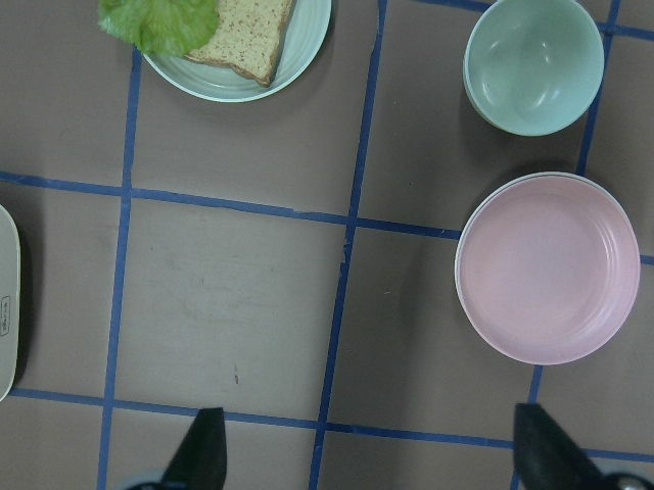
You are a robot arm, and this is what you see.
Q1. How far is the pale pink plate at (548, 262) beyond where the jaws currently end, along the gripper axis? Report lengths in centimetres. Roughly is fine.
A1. Around 37 cm to go.

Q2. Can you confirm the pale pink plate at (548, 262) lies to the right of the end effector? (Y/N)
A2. Y.

